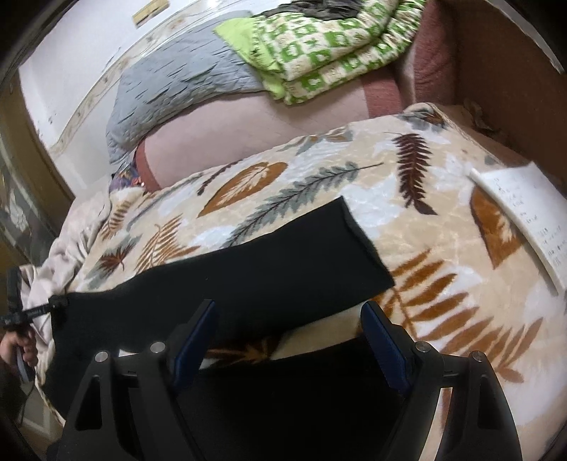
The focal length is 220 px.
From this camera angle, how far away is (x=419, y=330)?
128 millimetres

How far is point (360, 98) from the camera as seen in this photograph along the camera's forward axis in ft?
1.260

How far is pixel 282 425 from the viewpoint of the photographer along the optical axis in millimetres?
111

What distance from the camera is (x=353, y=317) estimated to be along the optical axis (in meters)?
0.154

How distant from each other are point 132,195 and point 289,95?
0.555 metres

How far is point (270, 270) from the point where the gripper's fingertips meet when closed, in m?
0.072

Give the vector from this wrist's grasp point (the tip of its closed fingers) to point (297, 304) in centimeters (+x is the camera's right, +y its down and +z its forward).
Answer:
(0.6, 1.0, 4.0)

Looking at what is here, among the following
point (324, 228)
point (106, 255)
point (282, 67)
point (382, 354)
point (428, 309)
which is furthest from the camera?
point (106, 255)

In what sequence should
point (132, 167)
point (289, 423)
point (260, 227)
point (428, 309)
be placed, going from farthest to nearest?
point (132, 167) → point (260, 227) → point (428, 309) → point (289, 423)

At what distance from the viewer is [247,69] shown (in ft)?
1.176

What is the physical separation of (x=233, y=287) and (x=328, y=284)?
0.089 meters

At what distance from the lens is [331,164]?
1.004 feet

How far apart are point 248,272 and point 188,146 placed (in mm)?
465

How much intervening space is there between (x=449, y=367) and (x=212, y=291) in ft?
0.660

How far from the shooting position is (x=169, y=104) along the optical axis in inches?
16.49

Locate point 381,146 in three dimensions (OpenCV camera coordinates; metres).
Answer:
(0.149, -0.157, 0.301)

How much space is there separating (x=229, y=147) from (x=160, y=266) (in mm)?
352

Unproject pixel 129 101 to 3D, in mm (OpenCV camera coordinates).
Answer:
(-474, -428, 414)

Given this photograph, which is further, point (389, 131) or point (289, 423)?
point (389, 131)

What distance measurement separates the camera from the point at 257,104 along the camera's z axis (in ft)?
1.375

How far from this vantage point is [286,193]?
0.290 metres

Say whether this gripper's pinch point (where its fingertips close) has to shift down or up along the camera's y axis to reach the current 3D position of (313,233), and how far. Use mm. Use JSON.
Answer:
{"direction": "up", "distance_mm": 47}

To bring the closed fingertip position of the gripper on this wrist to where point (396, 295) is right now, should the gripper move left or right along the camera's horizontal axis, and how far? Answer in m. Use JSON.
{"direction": "right", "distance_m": 0.082}

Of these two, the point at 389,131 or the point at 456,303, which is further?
the point at 389,131

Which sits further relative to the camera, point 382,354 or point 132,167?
point 132,167

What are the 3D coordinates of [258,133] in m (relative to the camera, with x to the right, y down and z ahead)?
(-0.070, -0.259, 0.461)

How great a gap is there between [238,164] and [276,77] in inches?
8.10
